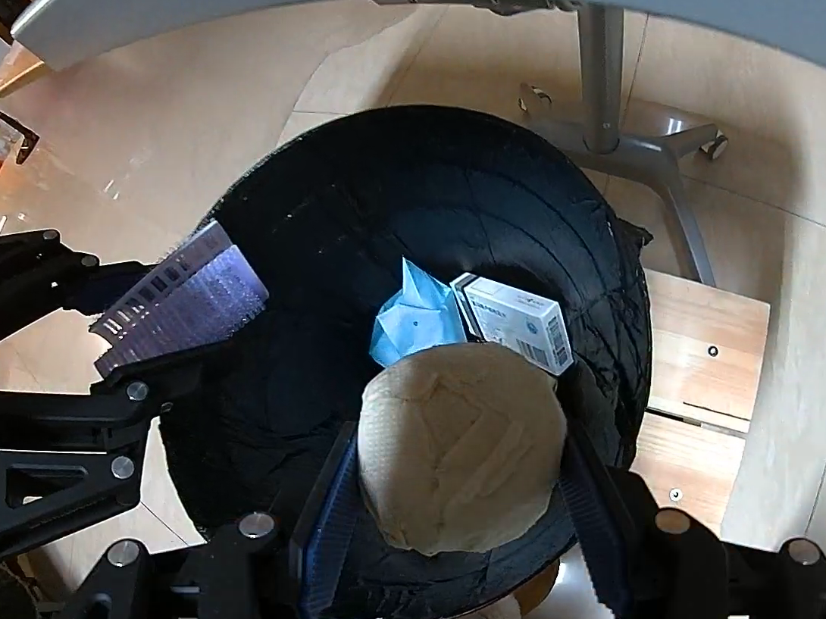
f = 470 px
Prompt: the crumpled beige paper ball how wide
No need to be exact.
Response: ~5 centimetres

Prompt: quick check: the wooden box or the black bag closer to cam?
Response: The black bag

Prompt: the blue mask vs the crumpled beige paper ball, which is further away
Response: The blue mask

